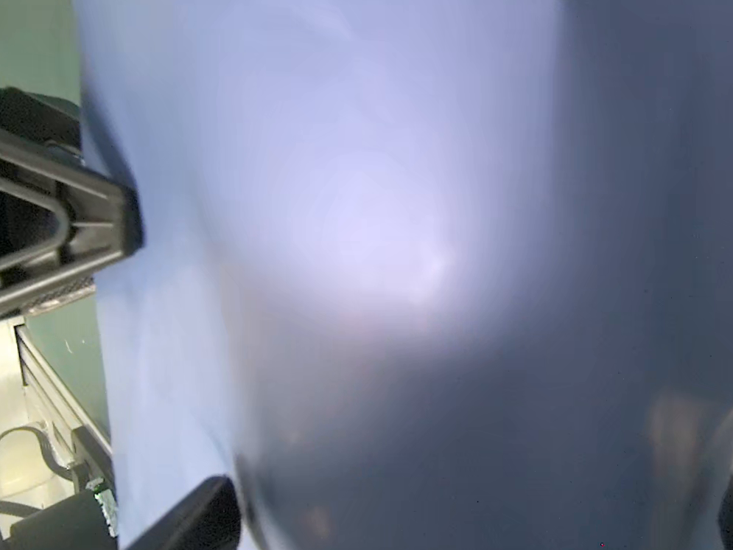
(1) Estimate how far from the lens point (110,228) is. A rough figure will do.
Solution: 12 centimetres
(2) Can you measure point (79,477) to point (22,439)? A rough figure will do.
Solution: 21 centimetres
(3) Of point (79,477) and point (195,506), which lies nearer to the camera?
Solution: point (195,506)
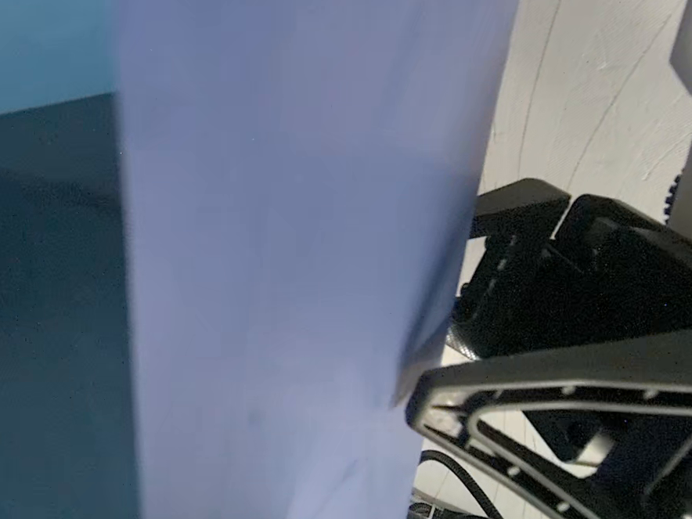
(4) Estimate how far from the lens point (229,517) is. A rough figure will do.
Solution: 8 centimetres
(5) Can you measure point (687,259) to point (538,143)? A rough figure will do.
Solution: 48 centimetres
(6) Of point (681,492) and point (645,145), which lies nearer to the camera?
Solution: point (681,492)
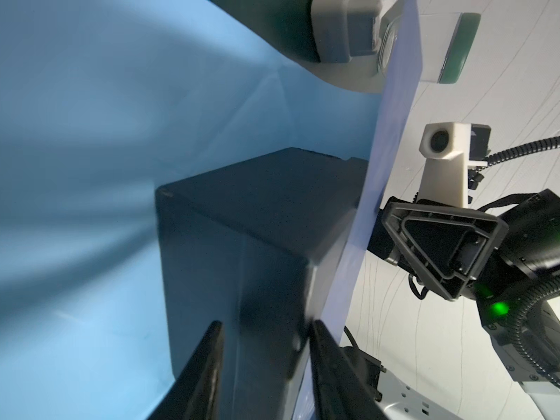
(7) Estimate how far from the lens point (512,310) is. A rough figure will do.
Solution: 25 centimetres
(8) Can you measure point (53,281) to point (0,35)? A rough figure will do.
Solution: 7 centimetres
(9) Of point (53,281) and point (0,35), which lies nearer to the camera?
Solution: point (0,35)
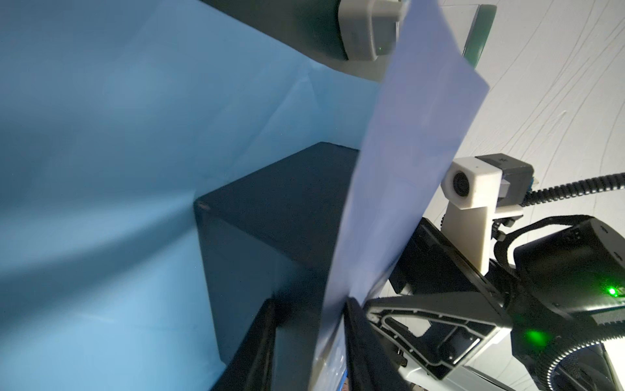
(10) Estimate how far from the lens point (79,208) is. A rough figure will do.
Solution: 7 centimetres
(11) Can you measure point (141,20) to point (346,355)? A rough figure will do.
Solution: 13 centimetres
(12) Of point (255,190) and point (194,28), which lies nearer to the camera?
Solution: point (194,28)
